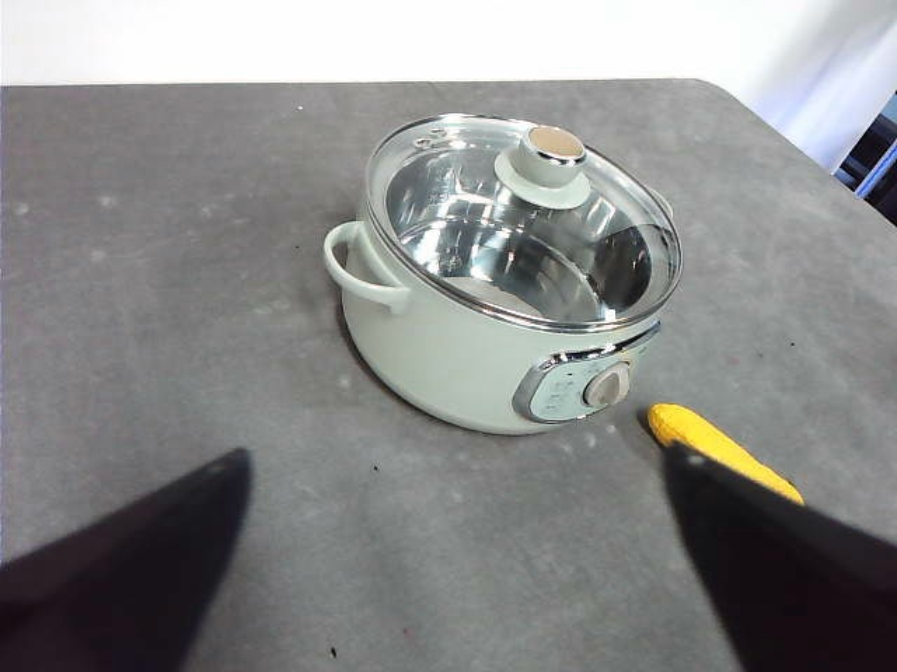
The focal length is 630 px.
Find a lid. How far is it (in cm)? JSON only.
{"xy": [603, 252], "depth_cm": 54.1}
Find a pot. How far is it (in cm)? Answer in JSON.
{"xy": [509, 273], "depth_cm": 57.6}
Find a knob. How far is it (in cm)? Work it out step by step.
Pixel: (608, 388)
Edge pixels: (585, 403), (628, 374)
Size in pixels = √((628 - 585)² + (403 - 374)²) = 52 px
Real size ≈ 3.5 cm
Distance from the camera = focal length · real size / size in pixels = 630 · 3.5 / 52 = 42.4 cm
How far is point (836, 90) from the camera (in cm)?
133.7
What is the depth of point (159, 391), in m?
0.446
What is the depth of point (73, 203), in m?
0.546
